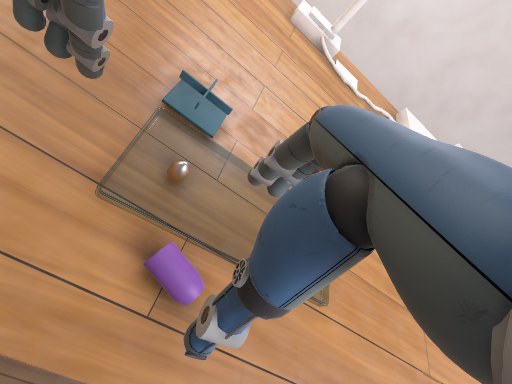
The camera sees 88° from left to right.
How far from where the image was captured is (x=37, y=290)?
0.277 meters

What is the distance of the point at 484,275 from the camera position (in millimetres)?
64

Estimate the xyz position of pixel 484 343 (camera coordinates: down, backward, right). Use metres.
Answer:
(0.039, -0.068, 0.058)

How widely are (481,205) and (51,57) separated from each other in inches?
20.78

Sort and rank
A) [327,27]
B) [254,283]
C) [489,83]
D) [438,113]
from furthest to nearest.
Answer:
[438,113] → [489,83] → [327,27] → [254,283]

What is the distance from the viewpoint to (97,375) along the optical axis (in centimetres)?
27.6

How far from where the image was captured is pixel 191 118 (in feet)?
1.608

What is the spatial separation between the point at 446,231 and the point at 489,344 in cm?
2.9

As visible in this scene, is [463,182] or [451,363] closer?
[463,182]

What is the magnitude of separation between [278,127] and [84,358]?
1.839 ft

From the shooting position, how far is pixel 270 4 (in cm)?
96.5

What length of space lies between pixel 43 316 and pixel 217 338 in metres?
0.216

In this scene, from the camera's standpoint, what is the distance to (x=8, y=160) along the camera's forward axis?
31.1 centimetres

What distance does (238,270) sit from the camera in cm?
15.4

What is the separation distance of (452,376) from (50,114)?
0.973 metres

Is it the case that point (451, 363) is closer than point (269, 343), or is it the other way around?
point (269, 343)

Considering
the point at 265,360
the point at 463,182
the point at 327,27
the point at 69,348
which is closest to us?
the point at 463,182

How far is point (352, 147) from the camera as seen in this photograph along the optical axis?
126 mm

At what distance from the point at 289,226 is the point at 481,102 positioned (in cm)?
261.9

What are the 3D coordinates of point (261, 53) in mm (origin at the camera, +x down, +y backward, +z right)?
(-402, -771, 16)

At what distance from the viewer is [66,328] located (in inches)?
10.95

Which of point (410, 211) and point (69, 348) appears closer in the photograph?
point (410, 211)

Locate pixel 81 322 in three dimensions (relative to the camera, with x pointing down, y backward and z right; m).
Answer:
(0.141, -0.287, -0.188)
